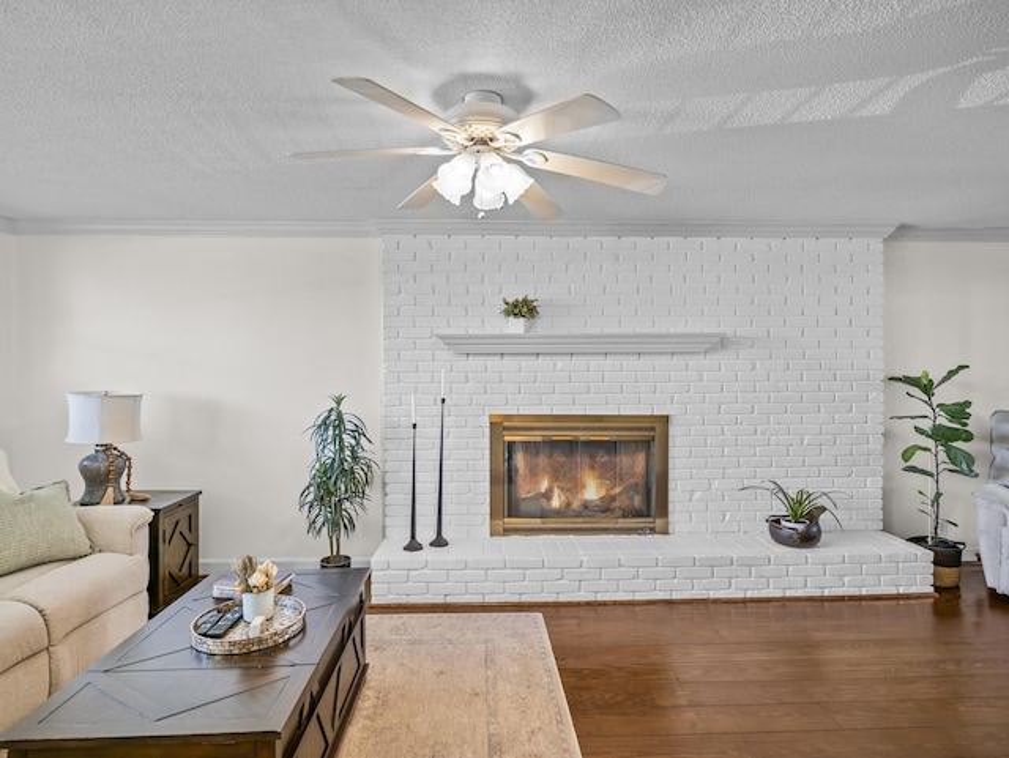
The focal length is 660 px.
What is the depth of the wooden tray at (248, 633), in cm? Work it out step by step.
Edges: (190, 637), (306, 617)
True span ≈ 34.8 cm
Span in pixels = sqrt((306 - 190)^2 + (637 - 617)^2) = 118 px
Depth = focal length * true span / span in pixels = 660 * 34.8 / 118 = 194.6 cm
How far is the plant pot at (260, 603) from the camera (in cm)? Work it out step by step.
Edges: (250, 592), (250, 623)
True span ≈ 9.7 cm
Span in pixels = 623 - 592 = 31 px
Depth = focal length * true span / span in pixels = 660 * 9.7 / 31 = 206.5 cm
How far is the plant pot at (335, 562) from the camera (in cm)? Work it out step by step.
Edges: (319, 562), (351, 561)
True span ≈ 18.9 cm
Span in pixels = sqrt((351 - 319)^2 + (562 - 561)^2) = 32 px
Depth = focal length * true span / span in pixels = 660 * 18.9 / 32 = 389.8 cm
